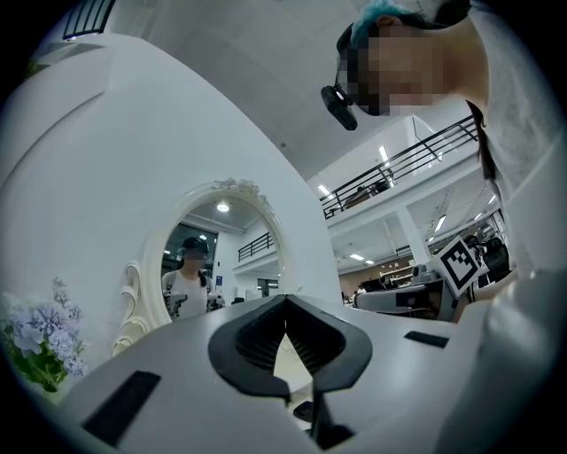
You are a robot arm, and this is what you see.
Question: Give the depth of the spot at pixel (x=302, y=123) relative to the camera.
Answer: 3.36 m

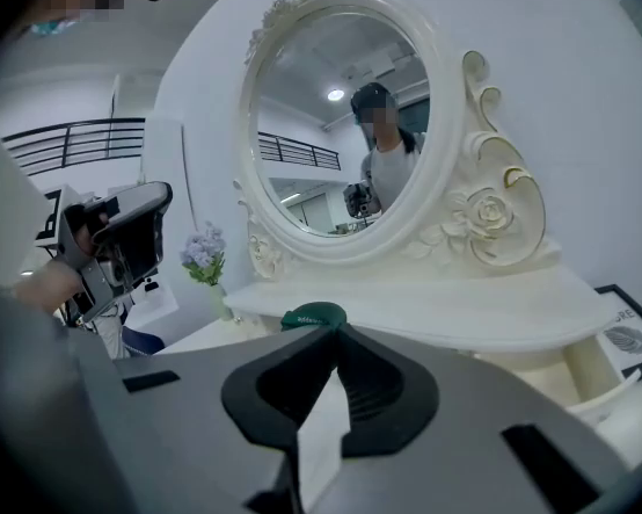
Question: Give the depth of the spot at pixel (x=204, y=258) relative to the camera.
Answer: 0.44 m

